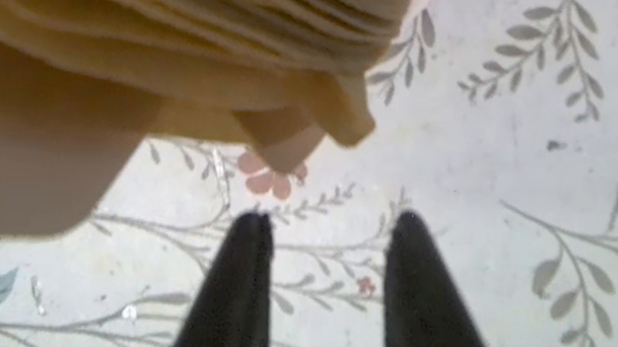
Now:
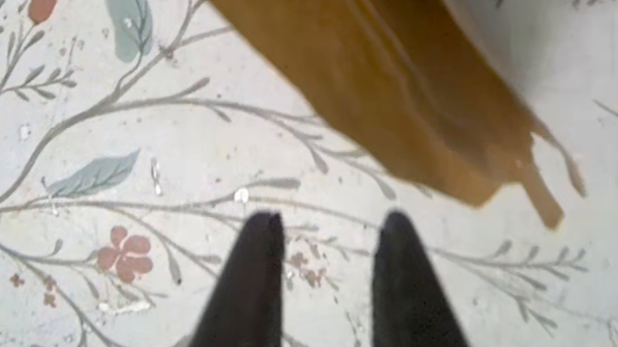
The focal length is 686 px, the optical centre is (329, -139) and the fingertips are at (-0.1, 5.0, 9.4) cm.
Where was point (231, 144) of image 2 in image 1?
[114, 259]
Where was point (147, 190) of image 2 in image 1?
[30, 310]
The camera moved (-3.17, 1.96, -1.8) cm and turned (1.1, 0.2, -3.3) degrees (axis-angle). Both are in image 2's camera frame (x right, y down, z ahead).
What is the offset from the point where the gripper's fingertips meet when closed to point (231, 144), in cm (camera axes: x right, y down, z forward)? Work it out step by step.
In image 1: (114, 259)
Lens distortion: small
With the camera's turn undone = (114, 259) rotated by (-1.1, -0.2, 3.3) degrees = (86, 264)
Disparity in x = 86 - 231 = -145 px
Pixels from centre = 86 - 329 = -243 px
Depth = (focal length * move right - pixels from centre * move ahead) / disparity = (686 * (-3.17) - (-243) * (-1.8)) / (-145) = (-2174.62 - 437.4) / (-145) = -2612.02 / (-145) = 18.0 cm
Right of the camera ~ -2.6 cm
Down from the camera ~ 7.0 cm
Offset = (right, down, depth) - fingertips = (-2.6, 7.0, 18.0) - (-0.1, 5.0, 9.4) = (-2.5, 2.0, 8.6) cm
Between the fingers? no
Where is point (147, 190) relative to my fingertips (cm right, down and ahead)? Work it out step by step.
In image 1: (30, 310)
Lens distortion: small
With the camera's turn undone = (30, 310) rotated by (-1.1, -0.2, 3.3) degrees = (-3, 311)
Disparity in x = -3 - 147 = -150 px
Pixels from centre = -3 - 329 = -332 px
Depth = (focal length * move right - pixels from centre * move ahead) / disparity = (686 * (-3.17) - (-332) * (-1.8)) / (-150) = (-2174.62 - 597.6) / (-150) = -2772.22 / (-150) = 18.5 cm
Right of the camera ~ -4.9 cm
Down from the camera ~ 8.3 cm
Offset = (right, down, depth) - fingertips = (-4.9, 8.3, 18.5) - (-0.1, 5.0, 9.4) = (-4.8, 3.3, 9.1) cm
Between the fingers? no
